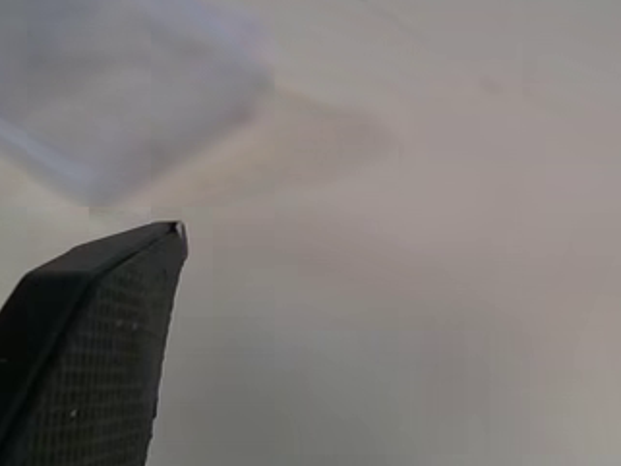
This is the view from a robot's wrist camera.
> How far does the spot at pixel (130,174) lie from the point of view of this shot? Report lengths in millimetres.
345mm.
> What's the distance from my viewpoint to the spot at pixel (109,285)? Report lengths in millimetres.
80mm.
> In terms of distance to the camera, which is greater: the spot at pixel (128,207) or the spot at pixel (37,383)?
The spot at pixel (128,207).
> Is the distance from the camera to the spot at pixel (53,314) greater than the distance to the spot at pixel (0,151)?
No.
> Can you tell how far the spot at pixel (60,262) is from the camera? Report lengths in millimetres.
83mm.
> What is the distance between the spot at pixel (0,151) and the spot at pixel (37,383), measured point to point? Report lengths in millimetres.
313mm.
